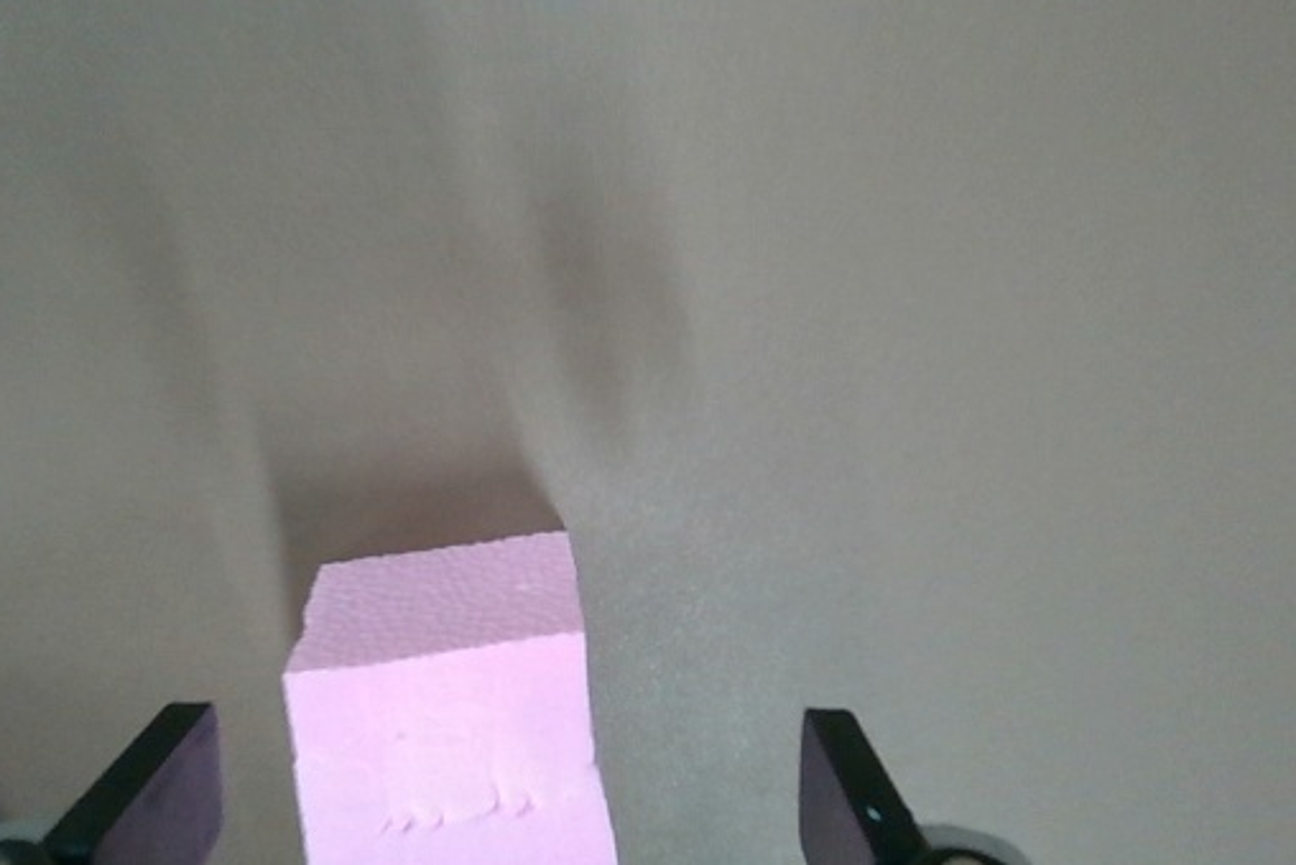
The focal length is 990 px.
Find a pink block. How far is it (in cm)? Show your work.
Location: (457, 833)
Endpoints: (297, 773), (589, 729)
Span in pixels = √((589 - 297)² + (773 - 729)²) = 295 px
True span ≈ 5.0 cm
Distance = focal length · true span / span in pixels = 990 · 5.0 / 295 = 16.8 cm
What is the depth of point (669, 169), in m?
0.228
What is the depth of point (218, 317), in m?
0.226
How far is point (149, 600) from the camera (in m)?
0.236
